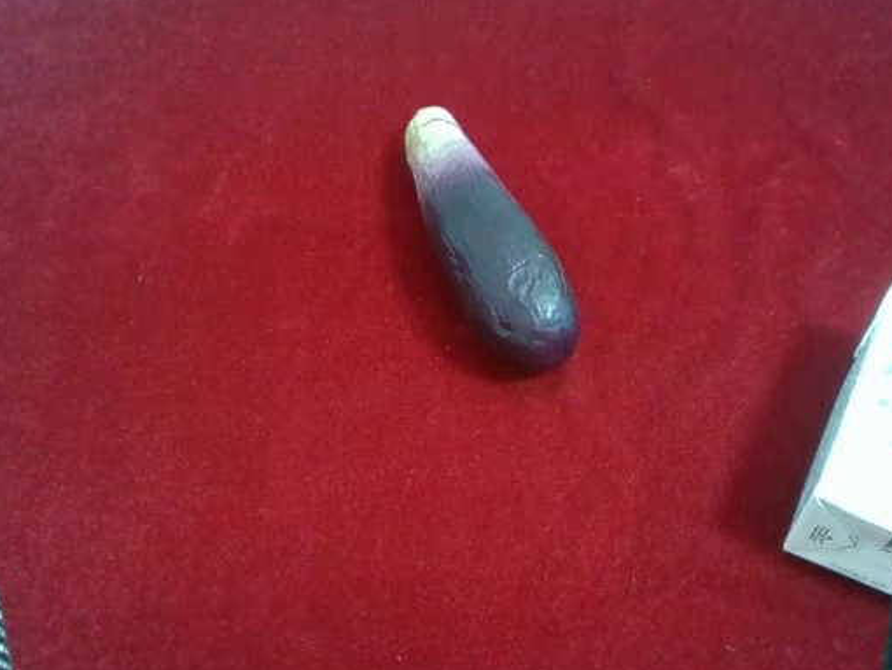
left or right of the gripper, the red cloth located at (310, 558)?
left
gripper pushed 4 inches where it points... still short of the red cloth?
yes
